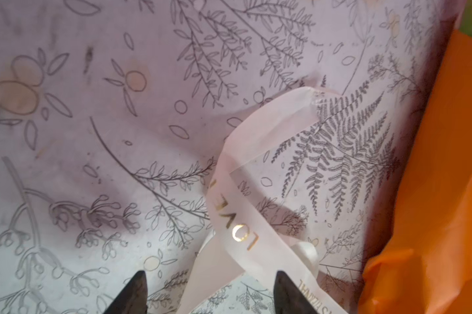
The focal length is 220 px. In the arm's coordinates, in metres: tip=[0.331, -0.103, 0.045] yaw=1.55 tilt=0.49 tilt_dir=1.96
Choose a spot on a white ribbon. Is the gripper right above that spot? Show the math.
White ribbon: at (245, 246)
Going straight down, the gripper lands at: (181, 235)
Gap right in the image ~ 0.026 m
Gap up in the image ~ 0.003 m
Image right, in the arm's axes = (cos(yaw), sin(yaw)) = (cos(1.55), sin(1.55)) = (0.021, 1.000)
Image up, in the arm's axes = (-sin(yaw), cos(yaw)) = (-1.000, 0.021)
Move = gap right * image right + gap up * image up = 0.026 * (0.021, 1.000) + 0.003 * (-1.000, 0.021) = (-0.002, 0.026) m
Target = tip + move = (0.331, -0.103) + (-0.002, 0.026) = (0.329, -0.077) m
Length of the move = sqrt((-0.002)**2 + 0.026**2) = 0.026 m
Lined up (within 0.02 m)? 0.026 >= 0.02, so no
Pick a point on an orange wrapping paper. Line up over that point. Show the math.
Orange wrapping paper: at (449, 277)
Going straight down, the gripper lands at: (181, 235)
Gap right in the image ~ 0.174 m
Gap up in the image ~ -0.044 m
Image right, in the arm's axes = (cos(yaw), sin(yaw)) = (cos(1.55), sin(1.55)) = (0.021, 1.000)
Image up, in the arm's axes = (-sin(yaw), cos(yaw)) = (-1.000, 0.021)
Move = gap right * image right + gap up * image up = 0.174 * (0.021, 1.000) + (-0.044) * (-1.000, 0.021) = (0.048, 0.173) m
Target = tip + move = (0.331, -0.103) + (0.048, 0.173) = (0.379, 0.070) m
Length of the move = sqrt(0.048**2 + 0.173**2) = 0.180 m
Lined up before the move (within 0.02 m)? 0.180 >= 0.02, so no
